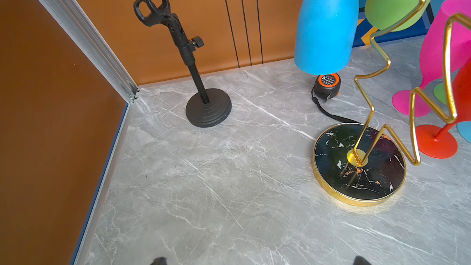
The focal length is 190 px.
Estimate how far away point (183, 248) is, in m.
0.312
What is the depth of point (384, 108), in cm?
41.6
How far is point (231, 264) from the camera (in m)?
0.293
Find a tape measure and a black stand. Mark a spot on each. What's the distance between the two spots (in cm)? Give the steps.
Tape measure: at (327, 82), depth ≈ 42.2 cm
Black stand: at (209, 104), depth ≈ 44.5 cm
Difference in the image plane ≈ 27.3 cm
Depth difference = 44.5 - 42.2 = 2.3 cm
Distance = √(difference in the image plane² + depth difference²) = √(27.3² + 2.3²) = 27.4 cm
